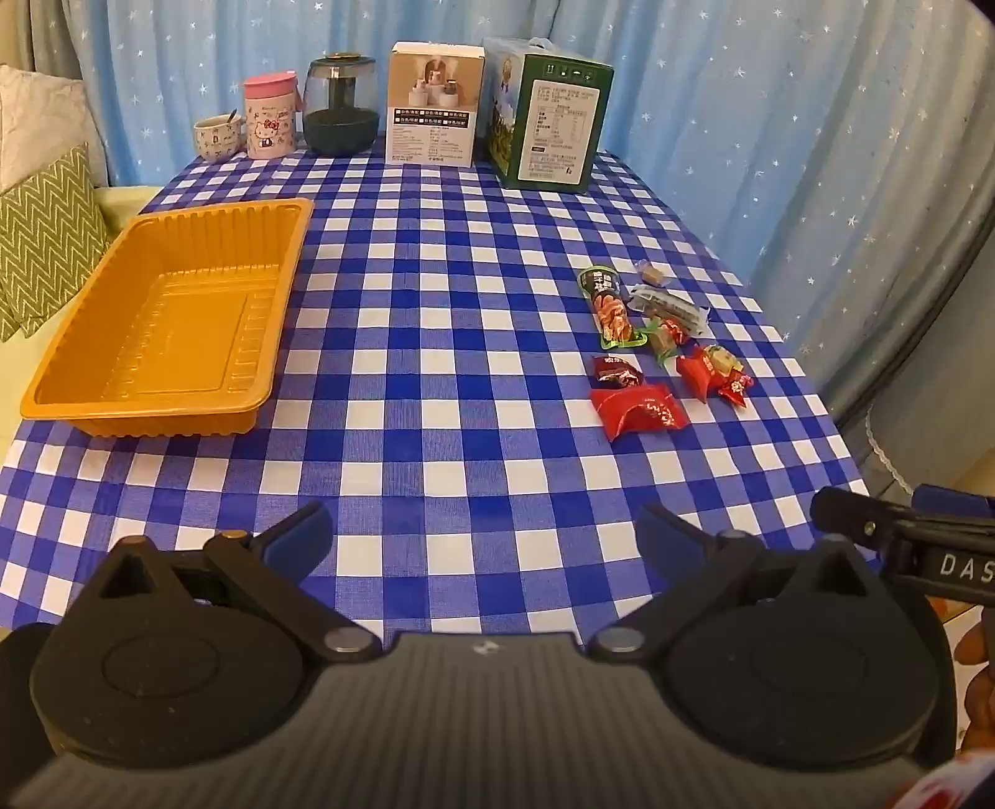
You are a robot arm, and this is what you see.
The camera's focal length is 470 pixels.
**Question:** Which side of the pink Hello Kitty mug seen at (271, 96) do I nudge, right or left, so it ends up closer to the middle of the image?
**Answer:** Left

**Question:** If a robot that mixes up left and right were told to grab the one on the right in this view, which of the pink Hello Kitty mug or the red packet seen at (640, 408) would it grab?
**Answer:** The pink Hello Kitty mug

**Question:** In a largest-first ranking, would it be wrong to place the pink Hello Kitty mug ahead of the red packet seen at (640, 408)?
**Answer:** No

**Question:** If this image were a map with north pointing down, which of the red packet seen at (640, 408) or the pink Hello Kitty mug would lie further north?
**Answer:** The red packet

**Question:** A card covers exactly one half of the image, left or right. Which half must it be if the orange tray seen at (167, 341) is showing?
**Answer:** Right

